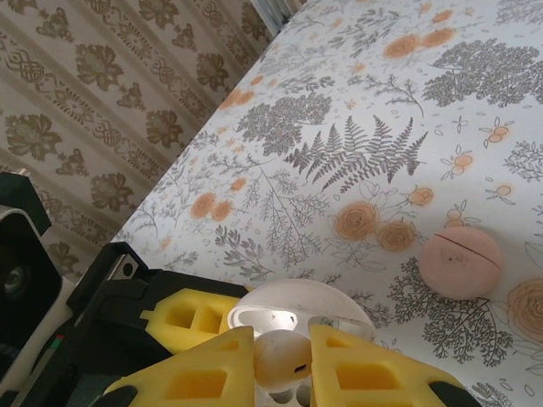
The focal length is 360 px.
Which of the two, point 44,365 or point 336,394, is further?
point 44,365

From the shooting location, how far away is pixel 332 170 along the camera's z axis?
0.363 meters

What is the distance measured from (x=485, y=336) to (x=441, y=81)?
0.811ft

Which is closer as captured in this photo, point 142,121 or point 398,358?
point 398,358

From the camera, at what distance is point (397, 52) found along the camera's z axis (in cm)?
41.5

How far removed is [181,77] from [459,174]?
0.511 meters

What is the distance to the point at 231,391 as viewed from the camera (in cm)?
6.1

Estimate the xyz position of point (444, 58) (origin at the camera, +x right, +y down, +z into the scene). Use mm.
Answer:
(180, -151, 367)

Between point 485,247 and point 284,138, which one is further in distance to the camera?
point 284,138

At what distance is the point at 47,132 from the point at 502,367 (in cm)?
59.9

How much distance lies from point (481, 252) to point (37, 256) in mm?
229

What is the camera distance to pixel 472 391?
0.197 metres

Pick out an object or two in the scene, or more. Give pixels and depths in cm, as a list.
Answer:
- pink disc [460,262]: 22.1 cm

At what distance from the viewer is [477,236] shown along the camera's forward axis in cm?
22.6

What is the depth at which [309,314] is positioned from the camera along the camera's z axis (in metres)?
0.107

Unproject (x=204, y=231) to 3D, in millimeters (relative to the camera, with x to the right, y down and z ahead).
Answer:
(-79, 34, 423)

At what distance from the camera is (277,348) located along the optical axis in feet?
0.269

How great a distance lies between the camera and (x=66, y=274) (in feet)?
1.920
